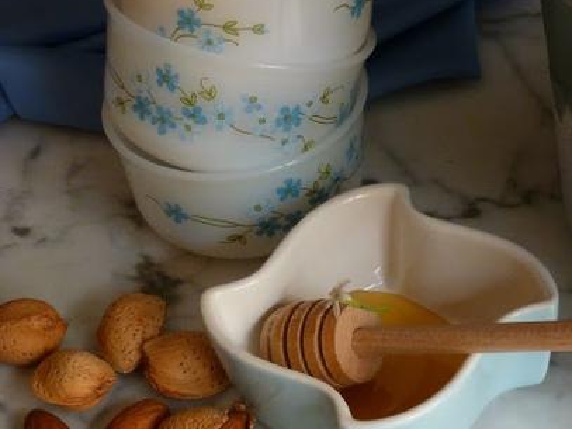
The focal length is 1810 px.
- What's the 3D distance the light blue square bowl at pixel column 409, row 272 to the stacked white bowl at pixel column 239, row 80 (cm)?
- 10 cm.
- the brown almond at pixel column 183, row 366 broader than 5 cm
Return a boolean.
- False
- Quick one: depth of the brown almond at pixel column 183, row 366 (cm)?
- 65 cm.
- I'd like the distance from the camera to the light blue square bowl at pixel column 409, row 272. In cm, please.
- 69 cm.
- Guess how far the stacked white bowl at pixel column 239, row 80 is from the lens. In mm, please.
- 657 mm.
